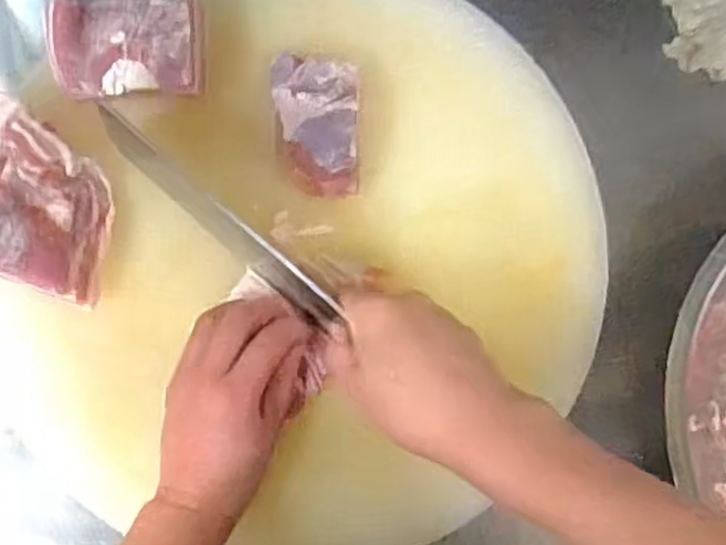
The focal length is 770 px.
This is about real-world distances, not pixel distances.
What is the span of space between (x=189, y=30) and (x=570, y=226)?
0.30 m

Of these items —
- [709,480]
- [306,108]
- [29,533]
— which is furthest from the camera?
[29,533]

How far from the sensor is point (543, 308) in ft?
1.82

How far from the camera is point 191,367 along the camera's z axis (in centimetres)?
48.3

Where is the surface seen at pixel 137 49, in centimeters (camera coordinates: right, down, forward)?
(-15.5, -15.3, 52.3)

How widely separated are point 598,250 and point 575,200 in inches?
1.59

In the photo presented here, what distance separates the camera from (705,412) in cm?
64.0

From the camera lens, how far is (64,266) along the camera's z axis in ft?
1.62

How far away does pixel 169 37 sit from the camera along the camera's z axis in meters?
0.52

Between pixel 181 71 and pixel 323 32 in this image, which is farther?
pixel 323 32

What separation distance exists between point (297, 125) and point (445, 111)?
0.380 ft

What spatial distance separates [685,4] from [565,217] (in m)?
0.26

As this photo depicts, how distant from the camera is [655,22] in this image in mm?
714

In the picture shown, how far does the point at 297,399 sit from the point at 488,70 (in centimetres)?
28.3

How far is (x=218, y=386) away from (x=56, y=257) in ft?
0.46

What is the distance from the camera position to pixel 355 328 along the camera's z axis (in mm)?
453

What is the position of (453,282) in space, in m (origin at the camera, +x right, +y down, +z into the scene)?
(0.063, 0.007, 0.556)

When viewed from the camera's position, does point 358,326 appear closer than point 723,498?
Yes

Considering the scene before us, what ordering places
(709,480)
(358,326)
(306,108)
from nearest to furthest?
(358,326) → (306,108) → (709,480)

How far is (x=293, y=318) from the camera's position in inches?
20.38

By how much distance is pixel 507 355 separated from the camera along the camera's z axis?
1.755ft

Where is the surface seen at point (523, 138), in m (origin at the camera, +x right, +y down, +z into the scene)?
(0.116, -0.098, 0.590)

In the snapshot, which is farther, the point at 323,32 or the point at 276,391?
the point at 323,32
